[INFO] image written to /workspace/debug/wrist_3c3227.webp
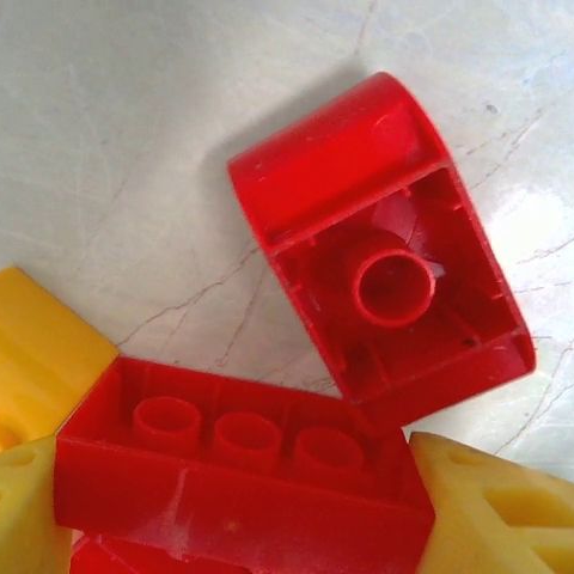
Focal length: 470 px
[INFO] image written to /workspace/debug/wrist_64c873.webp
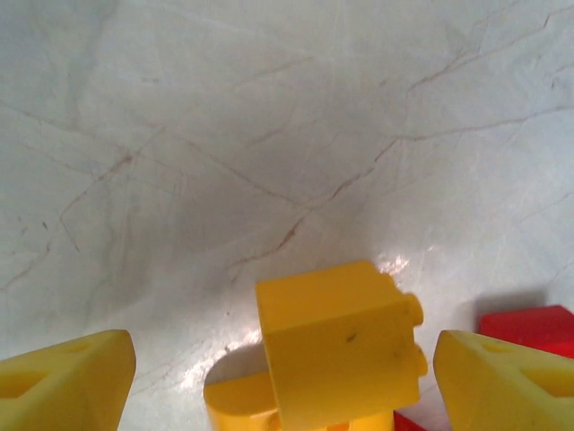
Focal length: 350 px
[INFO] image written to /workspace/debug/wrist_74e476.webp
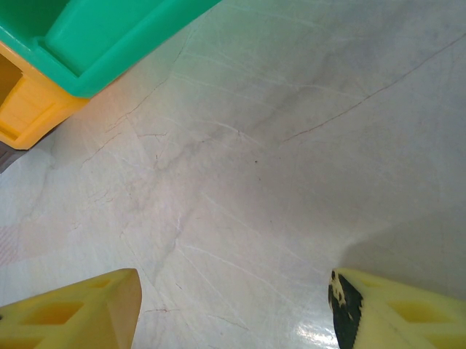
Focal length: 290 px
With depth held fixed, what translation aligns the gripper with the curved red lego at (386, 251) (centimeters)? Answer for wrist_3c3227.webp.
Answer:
2.3 centimetres right, 4.5 centimetres up
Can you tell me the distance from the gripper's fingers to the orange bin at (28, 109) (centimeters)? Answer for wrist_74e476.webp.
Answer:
16.2 centimetres
